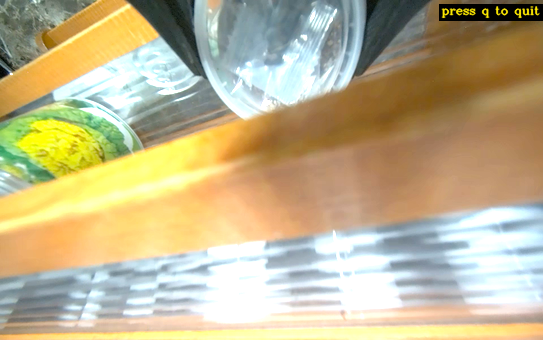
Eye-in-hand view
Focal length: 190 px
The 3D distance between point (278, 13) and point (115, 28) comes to 12.7cm.
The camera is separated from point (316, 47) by 7.7cm.
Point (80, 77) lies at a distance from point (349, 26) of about 20.3cm.
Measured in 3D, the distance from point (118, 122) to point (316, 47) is 18.1cm.
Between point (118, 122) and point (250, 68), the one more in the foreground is point (250, 68).
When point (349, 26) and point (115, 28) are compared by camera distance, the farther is point (115, 28).
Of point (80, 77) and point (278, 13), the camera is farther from point (80, 77).
